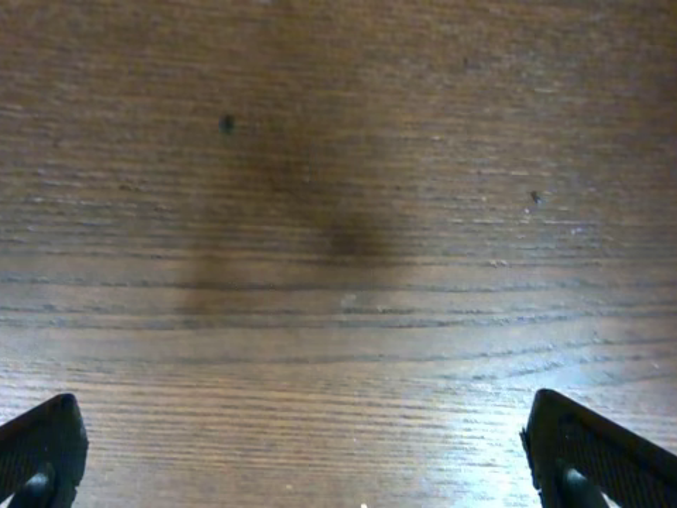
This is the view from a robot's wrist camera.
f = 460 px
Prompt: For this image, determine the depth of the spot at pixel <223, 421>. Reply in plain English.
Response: The spot at pixel <223, 421> sits about 127 mm away.

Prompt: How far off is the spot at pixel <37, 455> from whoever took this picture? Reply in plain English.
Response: The depth is 76 mm.

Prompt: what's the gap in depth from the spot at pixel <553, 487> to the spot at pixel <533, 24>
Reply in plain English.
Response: 27 mm, approximately.

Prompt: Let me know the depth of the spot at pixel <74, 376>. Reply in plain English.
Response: About 119 mm from the camera.

